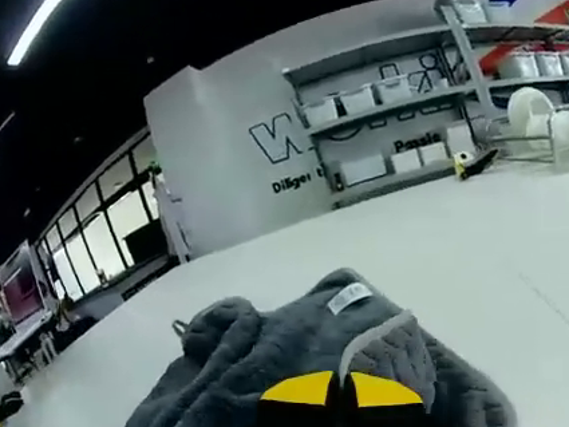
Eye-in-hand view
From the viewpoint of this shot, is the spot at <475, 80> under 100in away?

Yes

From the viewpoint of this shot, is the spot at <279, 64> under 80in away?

No

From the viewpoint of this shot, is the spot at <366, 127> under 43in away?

No

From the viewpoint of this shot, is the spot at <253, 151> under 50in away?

No

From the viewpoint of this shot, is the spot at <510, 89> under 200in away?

Yes

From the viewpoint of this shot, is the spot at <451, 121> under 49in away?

No

